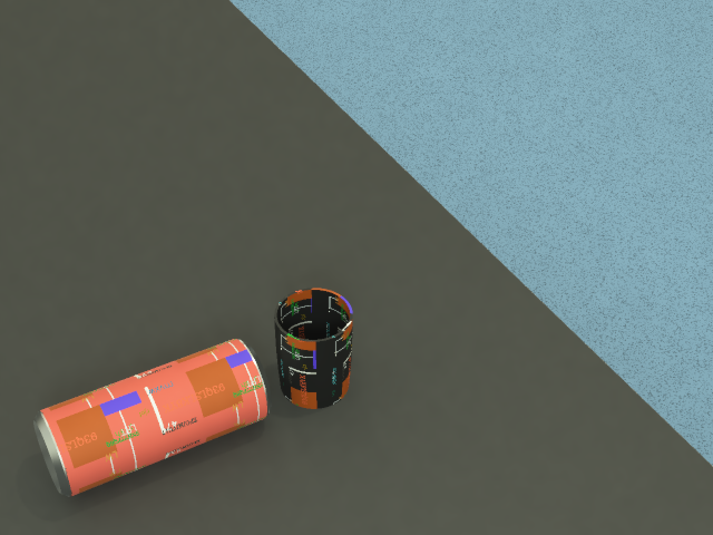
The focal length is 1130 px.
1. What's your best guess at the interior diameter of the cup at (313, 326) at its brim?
45 millimetres
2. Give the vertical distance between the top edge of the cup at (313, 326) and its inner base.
59 millimetres
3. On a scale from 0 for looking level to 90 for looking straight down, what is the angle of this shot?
41°
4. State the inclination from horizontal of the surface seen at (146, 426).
51°
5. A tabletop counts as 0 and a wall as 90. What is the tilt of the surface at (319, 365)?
89°
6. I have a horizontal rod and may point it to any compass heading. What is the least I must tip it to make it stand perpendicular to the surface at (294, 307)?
0°
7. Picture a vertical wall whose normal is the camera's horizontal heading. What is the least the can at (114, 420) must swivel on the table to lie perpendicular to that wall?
60°
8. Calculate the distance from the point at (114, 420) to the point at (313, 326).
150 millimetres
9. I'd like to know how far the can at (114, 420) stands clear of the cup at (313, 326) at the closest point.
17 millimetres
